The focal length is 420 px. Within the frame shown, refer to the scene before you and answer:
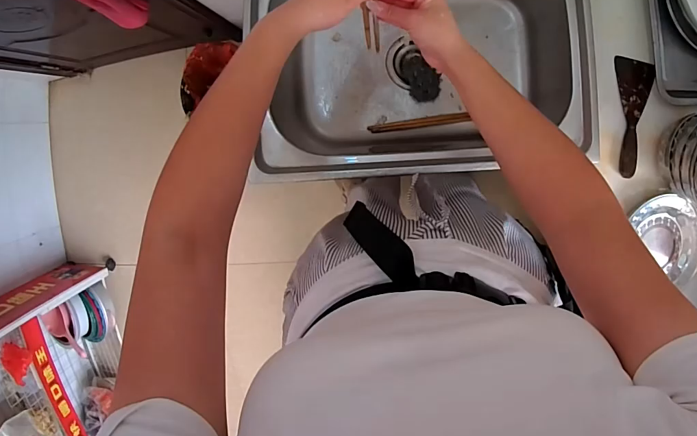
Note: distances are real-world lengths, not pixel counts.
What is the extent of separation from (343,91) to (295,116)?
10.5cm

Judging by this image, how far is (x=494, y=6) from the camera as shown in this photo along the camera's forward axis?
0.679 metres

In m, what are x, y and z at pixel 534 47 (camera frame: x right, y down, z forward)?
(0.329, -0.309, 0.661)

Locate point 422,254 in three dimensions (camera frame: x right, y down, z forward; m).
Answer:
(0.069, 0.035, 0.392)

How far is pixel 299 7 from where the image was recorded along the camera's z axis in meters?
0.359

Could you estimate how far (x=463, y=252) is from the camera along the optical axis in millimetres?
392

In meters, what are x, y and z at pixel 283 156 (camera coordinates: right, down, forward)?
(-0.096, -0.086, 0.605)

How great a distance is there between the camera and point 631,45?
54.4 centimetres

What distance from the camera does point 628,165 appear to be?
56.9 cm

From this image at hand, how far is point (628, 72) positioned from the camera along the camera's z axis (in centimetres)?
55.4

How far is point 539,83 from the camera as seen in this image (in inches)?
26.55

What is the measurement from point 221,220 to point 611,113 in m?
0.605

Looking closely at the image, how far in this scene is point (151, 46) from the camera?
4.067ft

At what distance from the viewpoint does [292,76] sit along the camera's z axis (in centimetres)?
72.5
